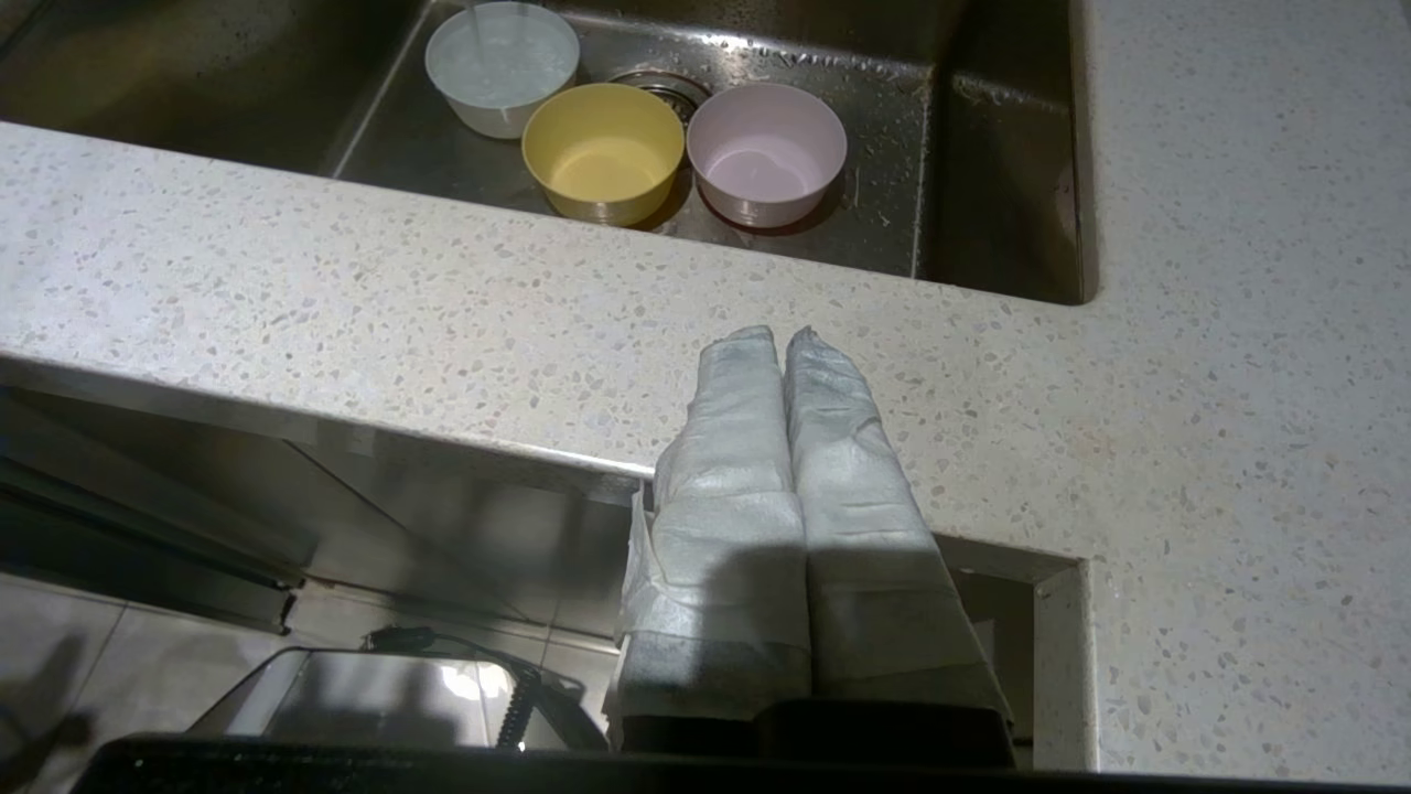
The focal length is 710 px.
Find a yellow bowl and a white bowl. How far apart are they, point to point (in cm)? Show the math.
Yellow bowl: pixel (604, 139), depth ≈ 51.9 cm
White bowl: pixel (502, 51), depth ≈ 53.4 cm
Gap in the image plane ≈ 10.8 cm
Depth gap = 53.4 − 51.9 = 1.5 cm
Straight-line distance = √(gap in the image plane² + depth gap²) = √(10.8² + 1.5²) = 10.9 cm
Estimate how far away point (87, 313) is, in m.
0.223
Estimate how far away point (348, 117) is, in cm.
51.5
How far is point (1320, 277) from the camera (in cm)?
25.8
